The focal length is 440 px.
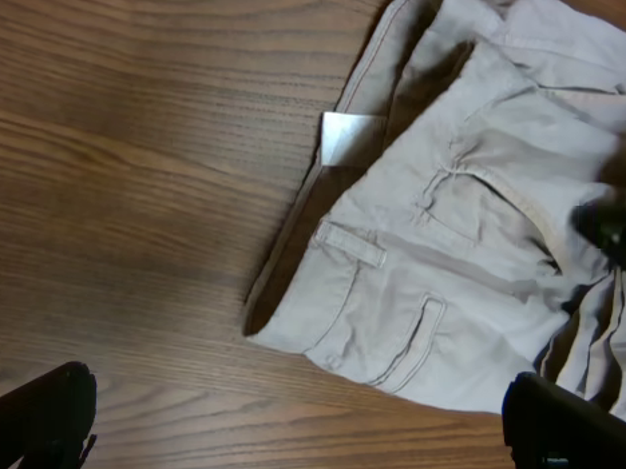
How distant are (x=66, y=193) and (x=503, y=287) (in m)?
0.303

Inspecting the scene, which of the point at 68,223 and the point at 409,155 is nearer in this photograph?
the point at 409,155

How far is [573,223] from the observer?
29.9 centimetres

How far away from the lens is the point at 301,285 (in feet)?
0.840

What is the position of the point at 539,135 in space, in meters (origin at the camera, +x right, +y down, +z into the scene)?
(0.152, -0.066, 0.293)

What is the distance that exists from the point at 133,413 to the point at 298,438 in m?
0.129

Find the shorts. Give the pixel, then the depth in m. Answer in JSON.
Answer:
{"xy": [460, 233], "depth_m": 0.291}

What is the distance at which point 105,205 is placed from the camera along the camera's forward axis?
0.275 m

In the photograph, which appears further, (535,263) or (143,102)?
(535,263)

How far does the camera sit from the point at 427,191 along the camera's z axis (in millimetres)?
266

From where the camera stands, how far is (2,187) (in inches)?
10.14

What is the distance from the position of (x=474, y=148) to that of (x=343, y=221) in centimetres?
9.6

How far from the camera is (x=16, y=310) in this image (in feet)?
0.898

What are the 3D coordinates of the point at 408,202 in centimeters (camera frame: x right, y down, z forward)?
(5.8, -1.9, 26.5)

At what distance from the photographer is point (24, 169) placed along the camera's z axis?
0.259 m

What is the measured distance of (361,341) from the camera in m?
0.278

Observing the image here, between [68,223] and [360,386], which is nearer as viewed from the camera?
[68,223]

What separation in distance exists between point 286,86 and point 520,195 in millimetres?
168
